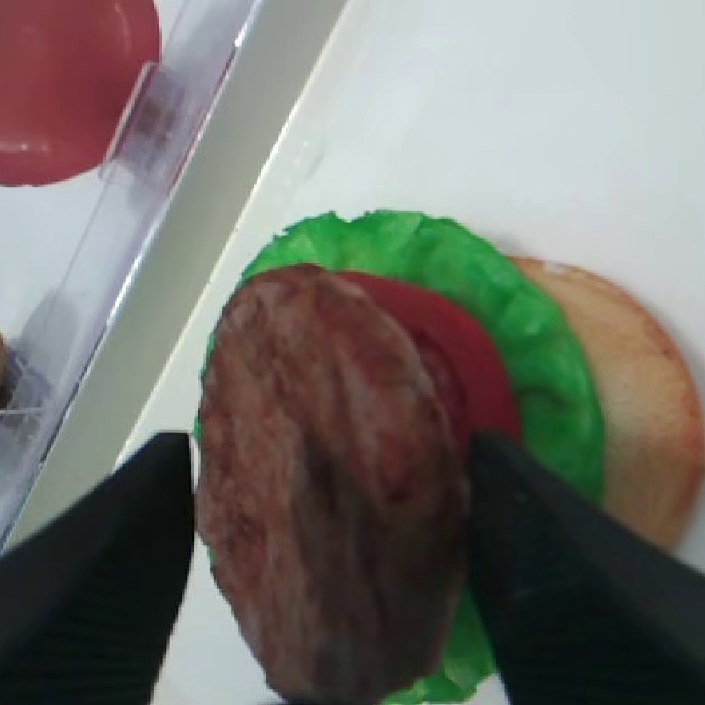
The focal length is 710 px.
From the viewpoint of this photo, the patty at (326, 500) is 0.109 m away.
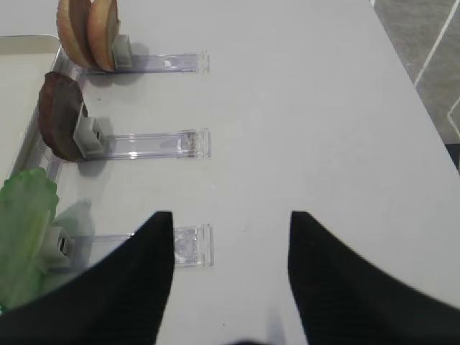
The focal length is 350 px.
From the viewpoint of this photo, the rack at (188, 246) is 0.336 m away.
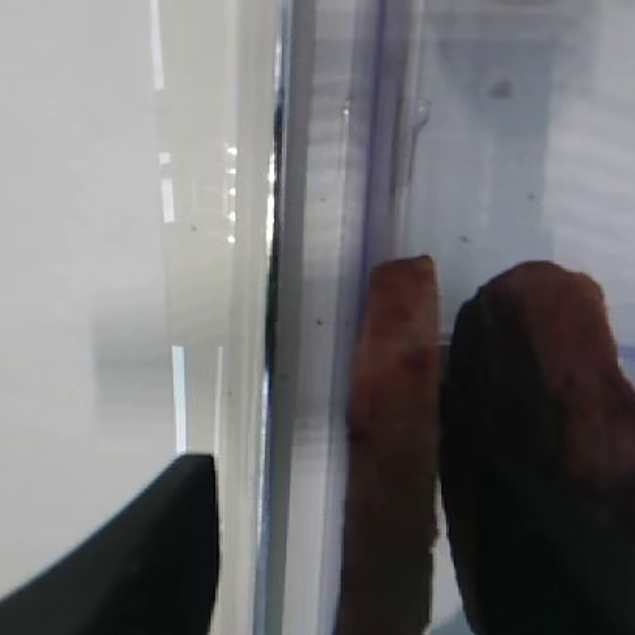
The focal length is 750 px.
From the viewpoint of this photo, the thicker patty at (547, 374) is 0.126 m away.
